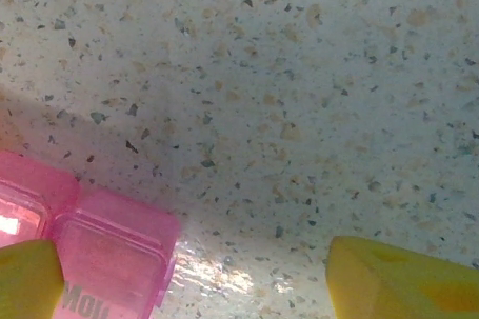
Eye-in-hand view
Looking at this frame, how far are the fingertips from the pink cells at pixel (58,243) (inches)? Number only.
1.2
